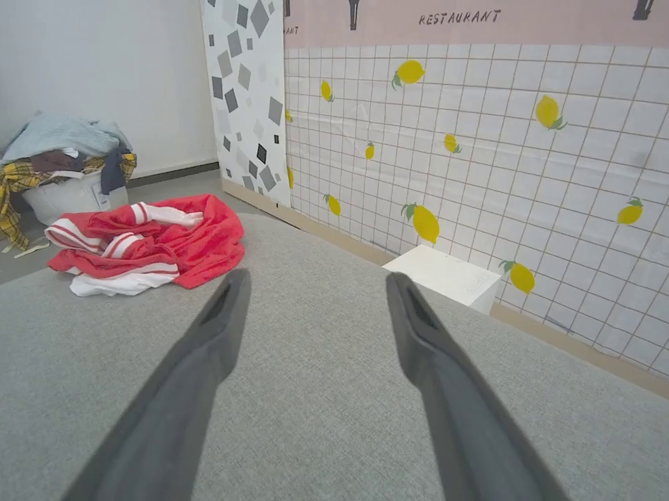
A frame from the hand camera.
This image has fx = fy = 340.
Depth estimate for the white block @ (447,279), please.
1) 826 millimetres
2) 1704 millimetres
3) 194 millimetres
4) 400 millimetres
1
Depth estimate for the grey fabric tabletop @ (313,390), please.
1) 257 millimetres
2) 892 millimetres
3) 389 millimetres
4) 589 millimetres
1
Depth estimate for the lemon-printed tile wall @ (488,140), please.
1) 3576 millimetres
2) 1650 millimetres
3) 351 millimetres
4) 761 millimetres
4
